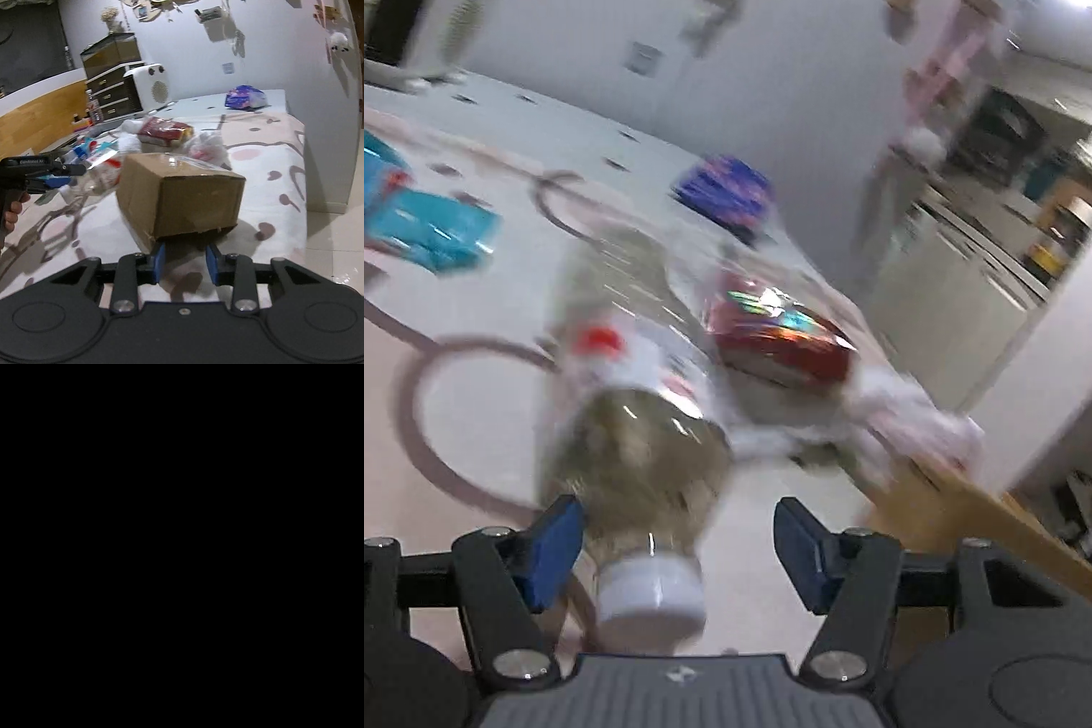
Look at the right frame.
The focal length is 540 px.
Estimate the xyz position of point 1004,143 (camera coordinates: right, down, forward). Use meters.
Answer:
(1.719, -1.355, 2.788)

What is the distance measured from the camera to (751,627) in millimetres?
196

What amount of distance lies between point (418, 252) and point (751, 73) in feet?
2.762

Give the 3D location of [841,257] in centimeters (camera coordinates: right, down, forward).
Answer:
(26.1, -24.6, 120.1)

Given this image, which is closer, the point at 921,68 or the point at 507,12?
the point at 507,12

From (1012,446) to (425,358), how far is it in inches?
81.99

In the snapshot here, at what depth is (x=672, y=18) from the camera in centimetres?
82.8

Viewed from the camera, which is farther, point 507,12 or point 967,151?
point 967,151

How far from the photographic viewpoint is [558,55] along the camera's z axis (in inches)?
32.54

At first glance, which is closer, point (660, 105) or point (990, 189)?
point (660, 105)

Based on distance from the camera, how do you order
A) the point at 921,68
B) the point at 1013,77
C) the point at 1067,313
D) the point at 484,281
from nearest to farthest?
the point at 484,281 → the point at 921,68 → the point at 1067,313 → the point at 1013,77

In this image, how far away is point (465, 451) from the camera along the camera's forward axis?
19.2cm

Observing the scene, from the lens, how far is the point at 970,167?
3.074 m

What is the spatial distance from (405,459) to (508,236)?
0.217m

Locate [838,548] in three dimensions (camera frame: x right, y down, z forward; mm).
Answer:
(23, 37, 103)

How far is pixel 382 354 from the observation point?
204mm

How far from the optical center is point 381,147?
216mm

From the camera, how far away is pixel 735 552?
226 millimetres

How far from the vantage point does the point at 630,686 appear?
5.6 cm

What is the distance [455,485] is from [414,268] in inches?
6.04

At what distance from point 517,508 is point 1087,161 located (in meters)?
2.484

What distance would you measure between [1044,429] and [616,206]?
6.070 feet

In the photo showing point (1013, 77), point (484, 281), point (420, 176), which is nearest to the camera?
point (484, 281)
